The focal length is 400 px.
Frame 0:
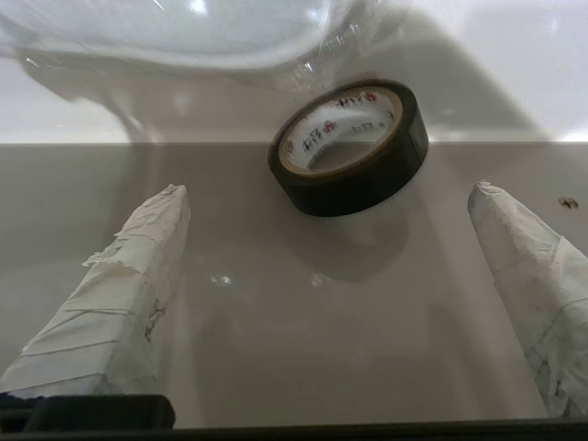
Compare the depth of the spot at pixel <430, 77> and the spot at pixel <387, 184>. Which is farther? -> spot at pixel <430, 77>
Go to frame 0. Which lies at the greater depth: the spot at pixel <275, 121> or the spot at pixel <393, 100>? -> spot at pixel <275, 121>
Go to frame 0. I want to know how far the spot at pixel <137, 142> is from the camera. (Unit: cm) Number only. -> 23
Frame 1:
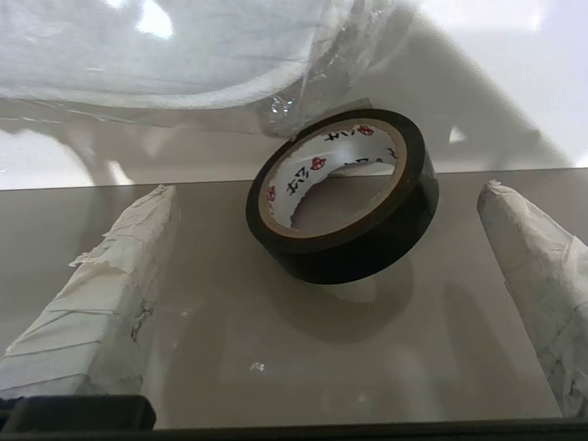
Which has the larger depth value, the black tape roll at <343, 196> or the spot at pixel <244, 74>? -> black tape roll at <343, 196>
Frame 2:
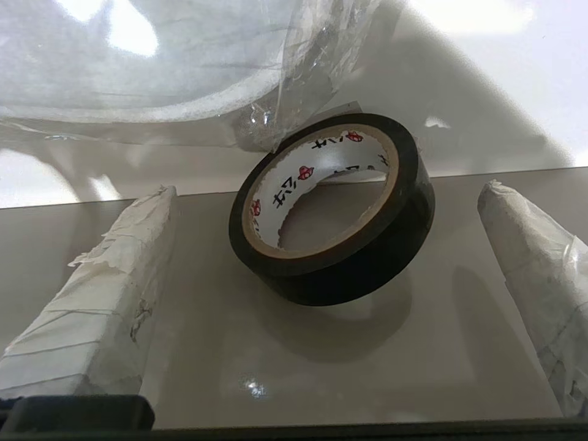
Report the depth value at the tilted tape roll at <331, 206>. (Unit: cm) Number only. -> 17
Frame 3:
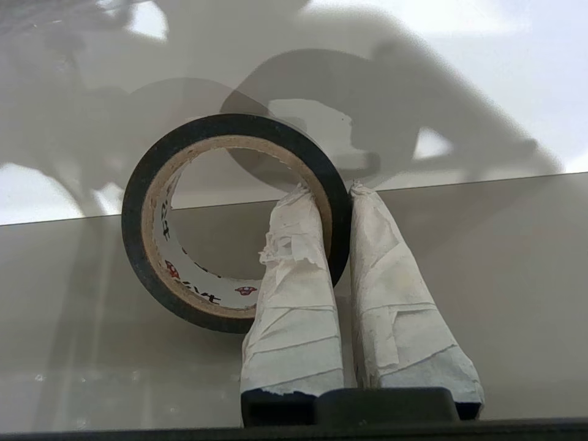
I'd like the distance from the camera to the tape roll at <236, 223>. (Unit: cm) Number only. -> 18
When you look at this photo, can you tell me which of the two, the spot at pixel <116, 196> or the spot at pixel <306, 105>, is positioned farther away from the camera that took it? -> spot at pixel <116, 196>
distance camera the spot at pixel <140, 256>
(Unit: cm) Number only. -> 13
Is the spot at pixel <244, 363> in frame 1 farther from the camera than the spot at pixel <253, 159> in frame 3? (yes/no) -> No.
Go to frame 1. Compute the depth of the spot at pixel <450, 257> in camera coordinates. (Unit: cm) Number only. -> 16
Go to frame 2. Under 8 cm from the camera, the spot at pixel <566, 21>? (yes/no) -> No.
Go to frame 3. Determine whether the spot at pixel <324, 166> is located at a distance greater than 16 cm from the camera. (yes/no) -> No.
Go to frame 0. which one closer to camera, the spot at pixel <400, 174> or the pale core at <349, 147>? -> spot at pixel <400, 174>
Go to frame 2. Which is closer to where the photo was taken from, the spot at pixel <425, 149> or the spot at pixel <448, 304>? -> spot at pixel <448, 304>
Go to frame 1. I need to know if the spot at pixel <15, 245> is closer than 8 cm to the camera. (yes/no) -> No.
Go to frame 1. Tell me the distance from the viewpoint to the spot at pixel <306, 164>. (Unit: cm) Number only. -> 17
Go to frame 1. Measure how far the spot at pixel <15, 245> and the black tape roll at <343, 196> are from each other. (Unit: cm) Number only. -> 15
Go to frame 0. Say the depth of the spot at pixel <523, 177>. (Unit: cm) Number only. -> 19
